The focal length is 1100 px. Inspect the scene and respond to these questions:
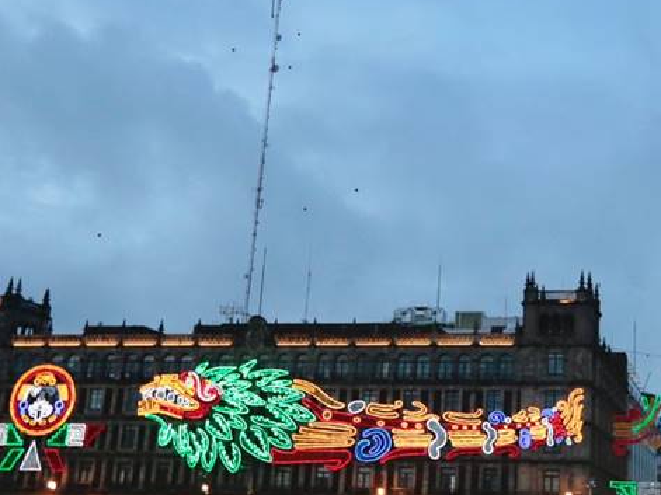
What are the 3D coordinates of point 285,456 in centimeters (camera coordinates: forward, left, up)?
(5960, 226, -1102)

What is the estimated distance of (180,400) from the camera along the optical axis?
55.0 meters

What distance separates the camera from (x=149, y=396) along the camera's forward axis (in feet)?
183

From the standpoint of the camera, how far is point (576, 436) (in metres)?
54.8

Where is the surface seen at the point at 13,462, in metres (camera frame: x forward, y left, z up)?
(60.22, 16.45, -11.16)

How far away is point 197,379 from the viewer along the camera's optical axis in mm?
54764

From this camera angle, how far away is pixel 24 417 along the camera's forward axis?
5274 cm

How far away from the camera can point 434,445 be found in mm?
54441

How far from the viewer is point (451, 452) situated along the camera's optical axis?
5929 centimetres

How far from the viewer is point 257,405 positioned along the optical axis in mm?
54039

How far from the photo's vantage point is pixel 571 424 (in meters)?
56.2
